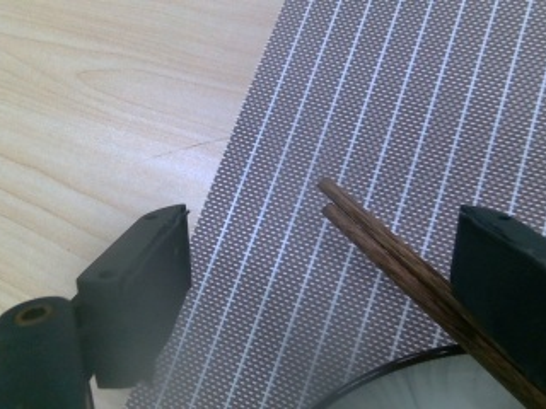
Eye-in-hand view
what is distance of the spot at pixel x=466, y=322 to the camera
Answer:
around 3.4 inches
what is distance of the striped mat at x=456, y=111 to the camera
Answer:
around 5.6 inches
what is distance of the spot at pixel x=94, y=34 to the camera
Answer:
around 7.3 inches
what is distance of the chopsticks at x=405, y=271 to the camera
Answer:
around 4.0 inches
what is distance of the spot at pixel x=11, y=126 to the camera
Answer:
around 7.3 inches
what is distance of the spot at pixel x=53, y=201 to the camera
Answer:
around 6.8 inches
